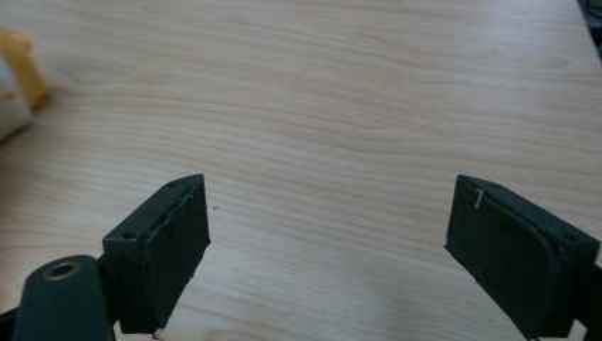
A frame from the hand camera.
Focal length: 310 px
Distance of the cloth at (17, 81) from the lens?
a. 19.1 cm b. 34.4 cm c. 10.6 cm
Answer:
a
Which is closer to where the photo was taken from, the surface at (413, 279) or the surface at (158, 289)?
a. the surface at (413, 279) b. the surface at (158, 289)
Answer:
b
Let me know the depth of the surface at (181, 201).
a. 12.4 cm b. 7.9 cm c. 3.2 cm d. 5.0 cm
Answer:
b
